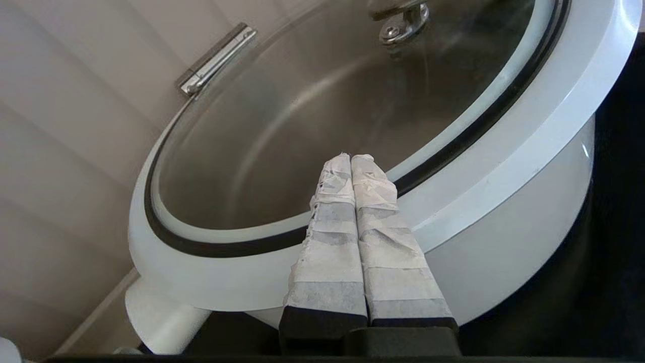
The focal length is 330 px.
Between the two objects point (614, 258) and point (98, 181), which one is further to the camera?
point (98, 181)

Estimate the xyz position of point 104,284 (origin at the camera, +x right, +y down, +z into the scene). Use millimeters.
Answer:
(-269, 122, 402)

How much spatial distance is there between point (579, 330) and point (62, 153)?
456 millimetres

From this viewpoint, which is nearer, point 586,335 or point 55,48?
point 586,335

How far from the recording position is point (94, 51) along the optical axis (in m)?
0.334

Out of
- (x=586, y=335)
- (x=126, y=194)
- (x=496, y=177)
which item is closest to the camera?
(x=496, y=177)

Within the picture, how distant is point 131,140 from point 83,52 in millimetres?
98

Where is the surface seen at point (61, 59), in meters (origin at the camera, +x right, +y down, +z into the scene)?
(-0.256, -0.123, 0.320)

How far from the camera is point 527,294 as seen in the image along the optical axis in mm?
196

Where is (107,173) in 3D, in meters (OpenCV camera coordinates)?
(-0.246, -0.014, 0.373)

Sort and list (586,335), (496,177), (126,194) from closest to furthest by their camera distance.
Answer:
(496,177)
(586,335)
(126,194)

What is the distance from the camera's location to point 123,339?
338 mm

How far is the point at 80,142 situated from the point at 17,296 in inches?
6.98

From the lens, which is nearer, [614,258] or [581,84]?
[581,84]

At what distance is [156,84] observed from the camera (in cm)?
37.9

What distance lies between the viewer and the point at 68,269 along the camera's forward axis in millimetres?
374

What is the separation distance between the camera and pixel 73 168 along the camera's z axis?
13.83 inches

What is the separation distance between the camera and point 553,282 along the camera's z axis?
0.635 ft

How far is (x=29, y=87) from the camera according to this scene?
31.1 centimetres

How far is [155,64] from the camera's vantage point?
0.373 meters

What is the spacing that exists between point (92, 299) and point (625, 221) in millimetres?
518

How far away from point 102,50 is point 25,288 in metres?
0.268
